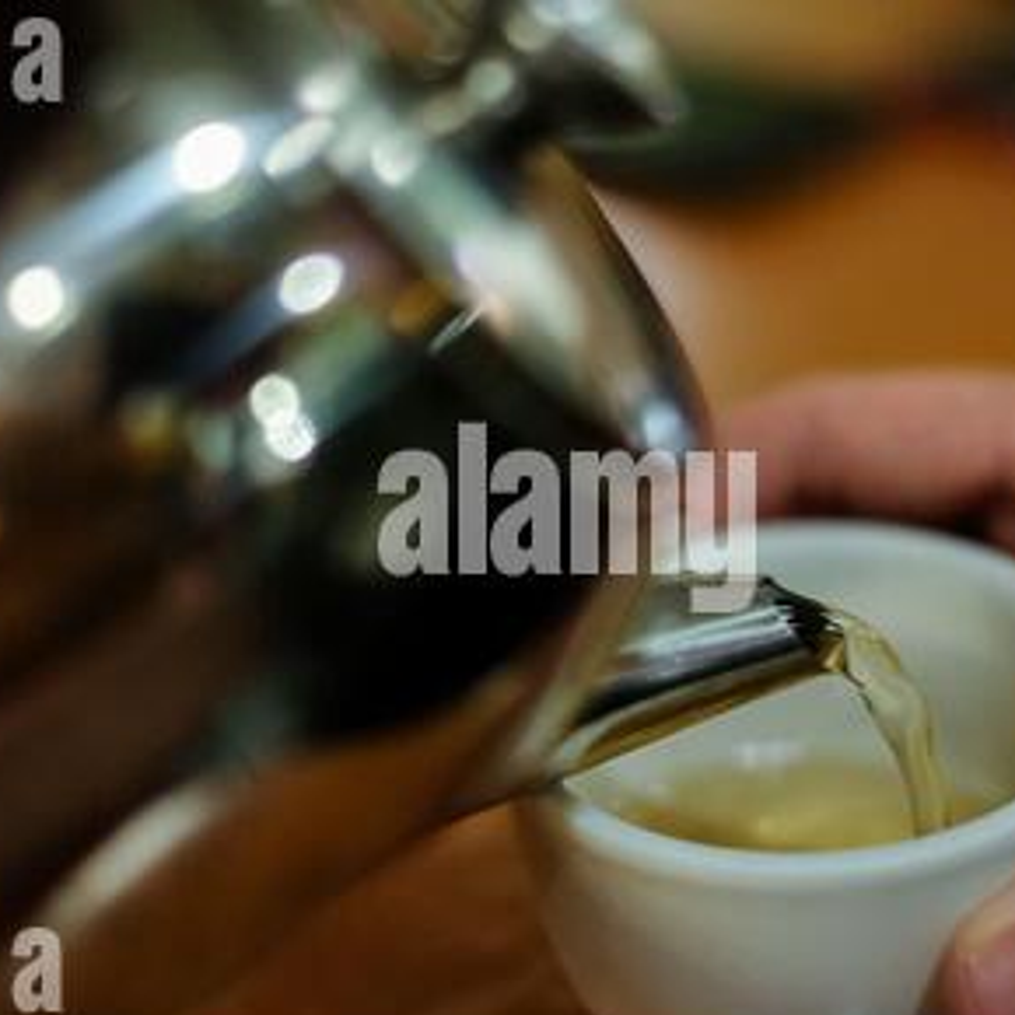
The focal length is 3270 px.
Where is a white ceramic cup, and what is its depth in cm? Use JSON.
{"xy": [841, 901], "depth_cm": 38.3}
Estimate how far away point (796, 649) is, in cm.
39.7
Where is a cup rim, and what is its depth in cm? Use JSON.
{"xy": [922, 848], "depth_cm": 38.4}
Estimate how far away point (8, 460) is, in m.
0.341
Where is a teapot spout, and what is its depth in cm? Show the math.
Location: (698, 666)
Edges: (558, 757), (824, 607)
Size in the image = sqrt((824 - 558)**2 + (757 - 607)**2) = 305 px
True size ~ 3.6 cm
Distance = focal length * true size / size in the image = 3270 * 3.6 / 305 = 38.6 cm
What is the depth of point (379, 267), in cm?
34.4
